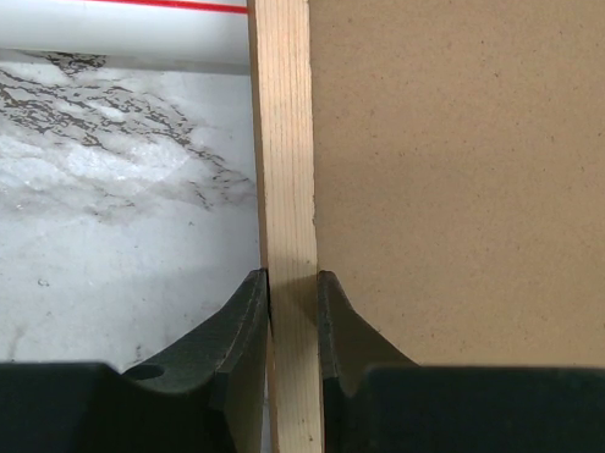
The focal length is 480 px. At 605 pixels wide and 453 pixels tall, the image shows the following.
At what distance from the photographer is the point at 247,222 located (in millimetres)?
177

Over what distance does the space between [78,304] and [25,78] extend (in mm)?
78

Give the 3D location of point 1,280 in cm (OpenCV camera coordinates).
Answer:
(-10.1, 1.8, 16.2)

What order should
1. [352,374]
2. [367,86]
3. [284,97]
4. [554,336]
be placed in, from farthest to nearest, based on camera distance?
[554,336] > [367,86] > [284,97] > [352,374]

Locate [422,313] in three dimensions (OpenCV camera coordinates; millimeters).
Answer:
(43, 31, 169)

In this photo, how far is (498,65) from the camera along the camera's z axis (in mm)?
161

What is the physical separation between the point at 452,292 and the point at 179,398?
13.9 centimetres

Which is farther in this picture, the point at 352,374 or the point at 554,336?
the point at 554,336

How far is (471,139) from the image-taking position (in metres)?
0.163

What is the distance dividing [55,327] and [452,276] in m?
0.139

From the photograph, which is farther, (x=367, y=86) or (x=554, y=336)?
(x=554, y=336)

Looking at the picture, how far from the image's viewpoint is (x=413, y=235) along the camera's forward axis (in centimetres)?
16.4

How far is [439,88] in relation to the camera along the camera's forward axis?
0.523 feet

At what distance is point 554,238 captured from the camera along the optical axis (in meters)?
0.171

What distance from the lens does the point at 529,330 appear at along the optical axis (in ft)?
0.575

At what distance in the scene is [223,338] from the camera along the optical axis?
0.093m

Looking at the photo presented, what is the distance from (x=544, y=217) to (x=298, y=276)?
0.094m

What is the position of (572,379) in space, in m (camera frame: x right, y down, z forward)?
(0.019, 0.011, 0.034)

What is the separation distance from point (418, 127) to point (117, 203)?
106 mm

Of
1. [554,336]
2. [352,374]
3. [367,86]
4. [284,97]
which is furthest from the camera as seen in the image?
[554,336]

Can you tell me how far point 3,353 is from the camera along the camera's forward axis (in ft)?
0.537

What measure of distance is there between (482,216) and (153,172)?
0.382ft
